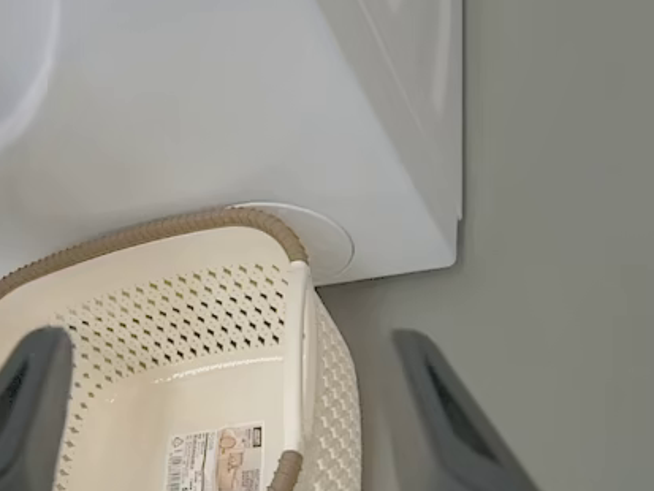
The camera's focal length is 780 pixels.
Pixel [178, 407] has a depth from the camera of 0.584 m.
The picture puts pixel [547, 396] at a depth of 0.490 m.
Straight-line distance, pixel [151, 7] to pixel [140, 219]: 0.195 m.
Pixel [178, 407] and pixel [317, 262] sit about 0.159 m from each other.
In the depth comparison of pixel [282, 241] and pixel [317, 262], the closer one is pixel [282, 241].
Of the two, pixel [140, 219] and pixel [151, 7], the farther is pixel [140, 219].
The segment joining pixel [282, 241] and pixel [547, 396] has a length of 0.185 m.
